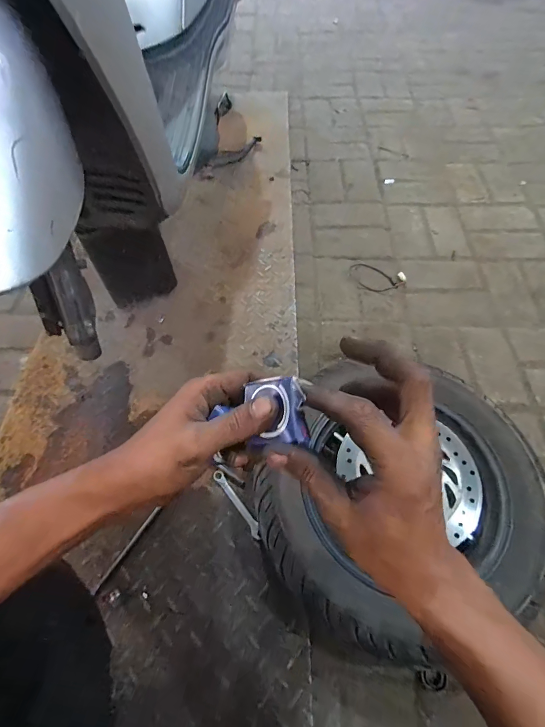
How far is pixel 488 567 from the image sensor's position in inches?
20.31

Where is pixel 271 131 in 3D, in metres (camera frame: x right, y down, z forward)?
(-0.003, -0.801, 1.219)

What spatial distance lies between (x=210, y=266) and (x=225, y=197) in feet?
0.882

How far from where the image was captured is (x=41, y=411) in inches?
28.26

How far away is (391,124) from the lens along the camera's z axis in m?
1.230

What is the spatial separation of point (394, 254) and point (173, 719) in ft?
3.286

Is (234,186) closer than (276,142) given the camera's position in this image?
Yes

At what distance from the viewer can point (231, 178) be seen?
107.6cm

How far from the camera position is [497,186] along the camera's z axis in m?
1.038

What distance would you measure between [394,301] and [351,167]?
514mm

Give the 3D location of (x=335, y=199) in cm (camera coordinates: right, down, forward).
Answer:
(18.5, -47.9, 103.1)

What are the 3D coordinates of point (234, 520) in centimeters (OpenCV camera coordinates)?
(-6.6, 26.9, 60.7)

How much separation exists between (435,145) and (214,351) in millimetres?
1002

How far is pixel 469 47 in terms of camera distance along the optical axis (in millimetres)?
1419

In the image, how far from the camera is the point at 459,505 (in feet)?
1.677

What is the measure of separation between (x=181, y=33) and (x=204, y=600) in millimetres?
1045

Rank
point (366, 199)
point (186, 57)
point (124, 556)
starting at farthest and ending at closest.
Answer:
point (366, 199), point (186, 57), point (124, 556)

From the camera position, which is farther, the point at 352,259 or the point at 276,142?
the point at 276,142

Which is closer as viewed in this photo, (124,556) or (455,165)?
(124,556)

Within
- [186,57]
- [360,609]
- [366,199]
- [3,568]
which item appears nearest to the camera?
[3,568]

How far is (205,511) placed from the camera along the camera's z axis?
615mm

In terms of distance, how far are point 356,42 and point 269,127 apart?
2.447ft

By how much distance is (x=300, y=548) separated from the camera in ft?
1.605
